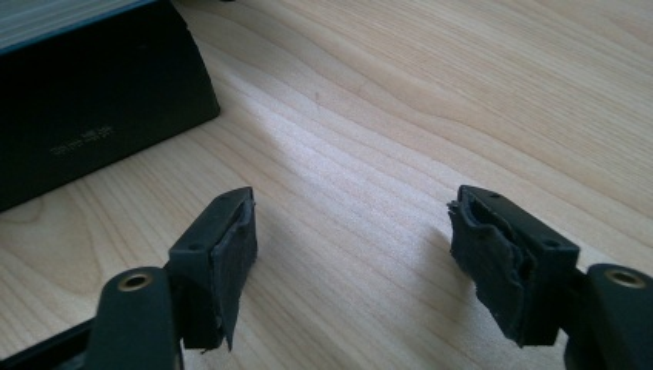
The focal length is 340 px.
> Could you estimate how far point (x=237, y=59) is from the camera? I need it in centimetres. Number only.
15.1
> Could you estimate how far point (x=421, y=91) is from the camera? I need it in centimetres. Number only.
14.0
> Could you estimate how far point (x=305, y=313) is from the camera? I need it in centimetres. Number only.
9.7
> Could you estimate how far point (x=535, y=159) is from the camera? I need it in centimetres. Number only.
12.3
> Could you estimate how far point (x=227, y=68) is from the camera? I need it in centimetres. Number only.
14.8
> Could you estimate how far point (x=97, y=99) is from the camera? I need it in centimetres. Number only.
10.0
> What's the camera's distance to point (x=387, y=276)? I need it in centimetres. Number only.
10.2
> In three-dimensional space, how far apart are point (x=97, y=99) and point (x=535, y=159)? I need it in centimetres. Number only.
14.9
